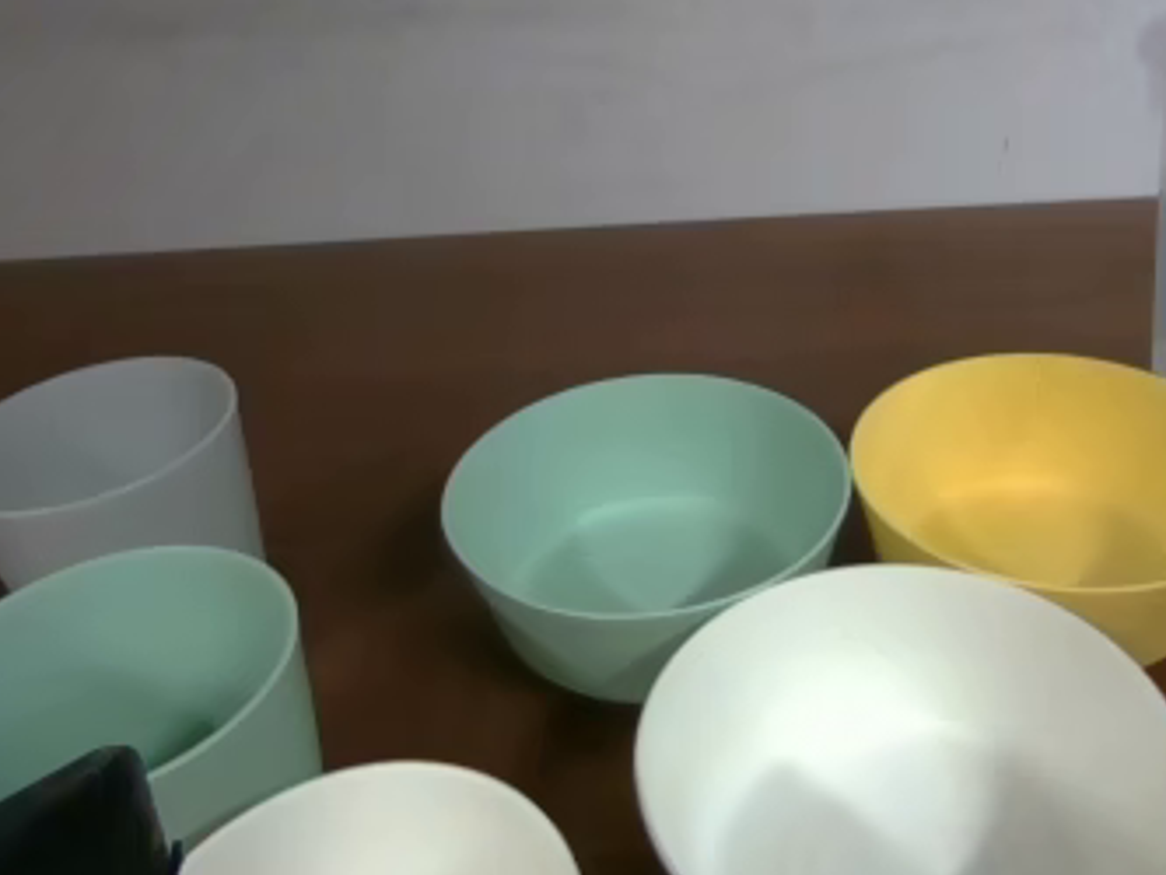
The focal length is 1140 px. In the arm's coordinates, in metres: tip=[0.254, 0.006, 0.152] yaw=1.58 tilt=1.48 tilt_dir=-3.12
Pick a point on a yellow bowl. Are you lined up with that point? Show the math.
Yellow bowl: at (1059, 474)
Spot straight below the gripper: below the picture
Gap right in the picture ≈ 0.107 m
Gap up in the picture ≈ 0.256 m
Picture right, in the arm's axes = (cos(yaw), sin(yaw)) = (cos(1.58), sin(1.58)) = (-0.009, 1.000)
Picture up, in the arm's axes = (-sin(yaw), cos(yaw)) = (-1.000, -0.009)
Move = gap right × picture right + gap up × picture up = 0.107 × (-0.009, 1.000) + 0.256 × (-1.000, -0.009) = (-0.257, 0.105) m
Target = tip + move = (0.254, 0.006) + (-0.257, 0.105) = (-0.003, 0.111) m
Distance to move = √((-0.257)² + 0.105²) = 0.278 m
Lined up (within 0.02 m)? 0.278 ≥ 0.02, so no
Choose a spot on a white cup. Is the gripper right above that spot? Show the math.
White cup: at (50, 456)
Spot straight below the gripper: below the picture
Gap right in the picture ≈ -0.199 m
Gap up in the picture ≈ 0.206 m
Picture right, in the arm's axes = (cos(yaw), sin(yaw)) = (cos(1.58), sin(1.58)) = (-0.009, 1.000)
Picture up, in the arm's axes = (-sin(yaw), cos(yaw)) = (-1.000, -0.009)
Move = gap right × picture right + gap up × picture up = -0.199 × (-0.009, 1.000) + 0.206 × (-1.000, -0.009) = (-0.204, -0.201) m
Target = tip + move = (0.254, 0.006) + (-0.204, -0.201) = (0.050, -0.195) m
Distance to move = √((-0.204)² + (-0.201)²) = 0.286 m
Lined up (within 0.02 m)? 0.286 ≥ 0.02, so no
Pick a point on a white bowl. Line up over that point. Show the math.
White bowl: at (919, 771)
Spot straight below the gripper: below the picture
Gap right in the picture ≈ 0.042 m
Gap up in the picture ≈ 0.131 m
Picture right, in the arm's axes = (cos(yaw), sin(yaw)) = (cos(1.58), sin(1.58)) = (-0.009, 1.000)
Picture up, in the arm's axes = (-sin(yaw), cos(yaw)) = (-1.000, -0.009)
Move = gap right × picture right + gap up × picture up = 0.042 × (-0.009, 1.000) + 0.131 × (-1.000, -0.009) = (-0.131, 0.041) m
Target = tip + move = (0.254, 0.006) + (-0.131, 0.041) = (0.123, 0.047) m
Distance to move = √((-0.131)² + 0.041²) = 0.137 m
Already lined up (within 0.02 m)? 0.137 ≥ 0.02, so no
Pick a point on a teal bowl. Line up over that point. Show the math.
Teal bowl: at (649, 498)
Spot straight below the gripper: below the picture
Gap right in the picture ≈ -0.033 m
Gap up in the picture ≈ 0.254 m
Picture right, in the arm's axes = (cos(yaw), sin(yaw)) = (cos(1.58), sin(1.58)) = (-0.009, 1.000)
Picture up, in the arm's axes = (-sin(yaw), cos(yaw)) = (-1.000, -0.009)
Move = gap right × picture right + gap up × picture up = -0.033 × (-0.009, 1.000) + 0.254 × (-1.000, -0.009) = (-0.254, -0.035) m
Target = tip + move = (0.254, 0.006) + (-0.254, -0.035) = (0.000, -0.029) m
Distance to move = √((-0.254)² + (-0.035)²) = 0.256 m
Already lined up (within 0.02 m)? 0.256 ≥ 0.02, so no
